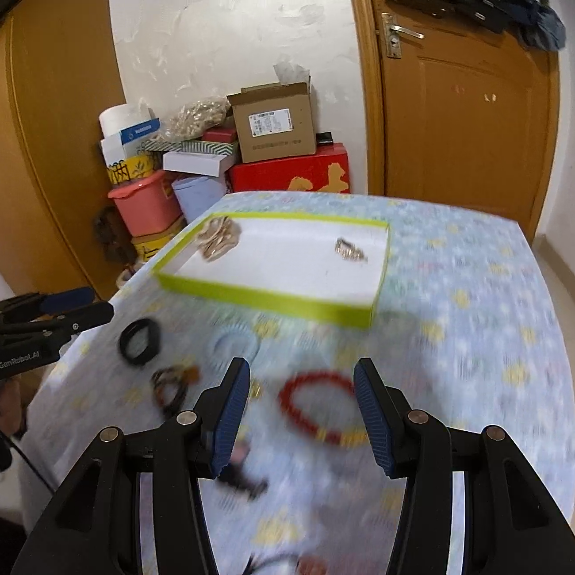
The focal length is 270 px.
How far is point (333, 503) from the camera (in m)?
0.143
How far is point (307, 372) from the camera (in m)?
0.224
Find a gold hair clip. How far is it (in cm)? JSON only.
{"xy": [350, 249], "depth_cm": 33.0}
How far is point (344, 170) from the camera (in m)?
0.811
